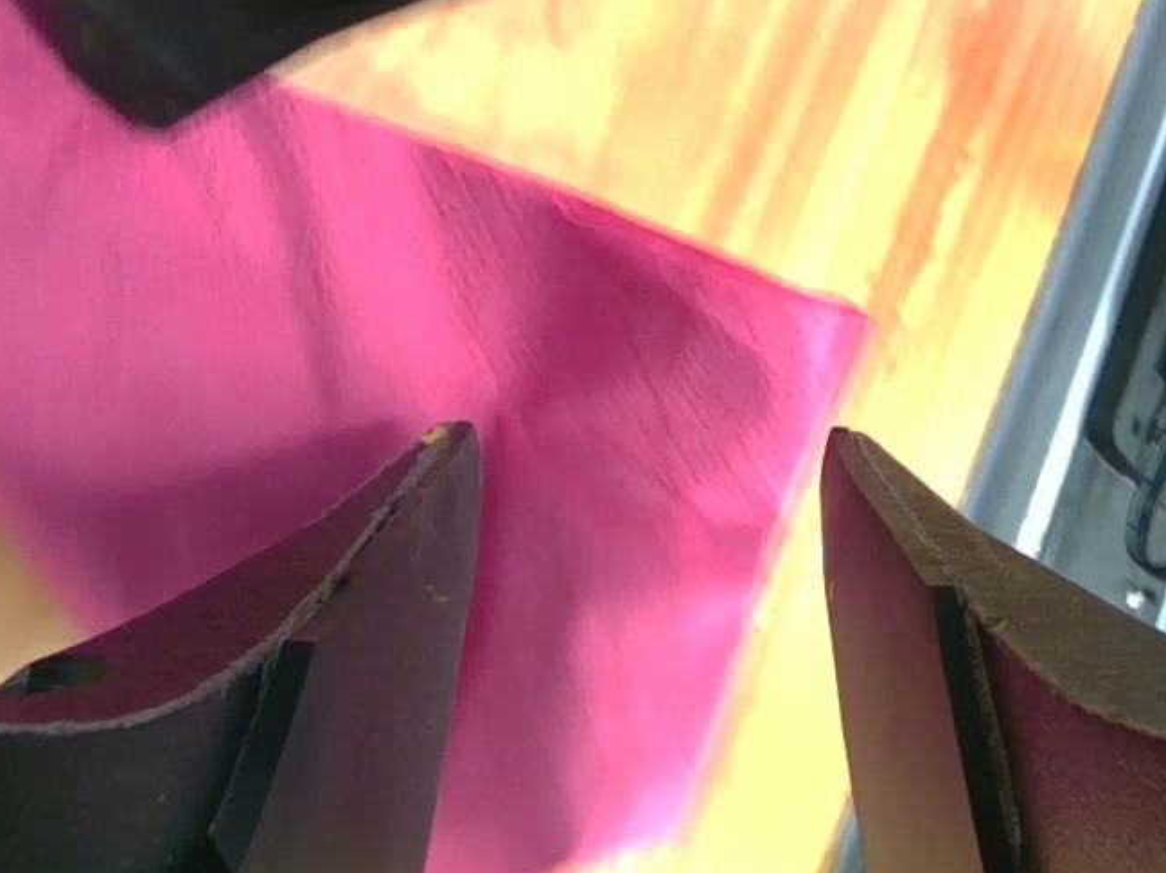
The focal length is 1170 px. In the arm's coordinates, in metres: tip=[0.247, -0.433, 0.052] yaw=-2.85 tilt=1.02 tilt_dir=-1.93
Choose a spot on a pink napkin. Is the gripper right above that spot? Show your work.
Pink napkin: pixel (178, 317)
Where the gripper would land: (489, 417)
Gap right in the picture: about -0.044 m
Gap up in the picture: about 0.018 m
Picture right, in the arm's axes = (cos(yaw), sin(yaw)) = (cos(-2.85), sin(-2.85)) = (-0.958, -0.287)
Picture up, in the arm's axes = (-sin(yaw), cos(yaw)) = (0.287, -0.958)
Move = gap right * picture right + gap up * picture up = -0.044 * (-0.958, -0.287) + 0.018 * (0.287, -0.958) = (0.047, -0.005) m
New position = tip + move = (0.247, -0.433) + (0.047, -0.005) = (0.294, -0.438) m
Length of the move = sqrt(0.047^2 + (-0.005)^2) = 0.047 m
Lined up (within 0.02 m)? 0.047 >= 0.02, so no
